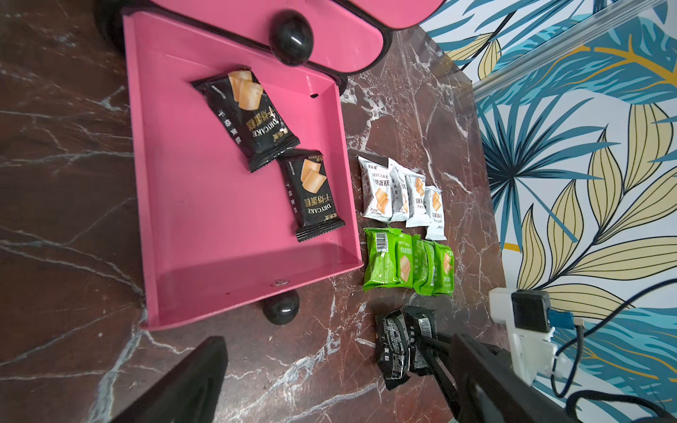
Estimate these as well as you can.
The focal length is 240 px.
- depth from camera for the pulled-out pink plastic drawer @ (224,254)
- 190 mm.
- depth from camera for the white packet @ (377,194)
- 308 mm.
- depth from camera for the round black knob @ (292,40)
- 152 mm.
- What's the overall length of the white packet @ (377,194)?
- 73 mm.
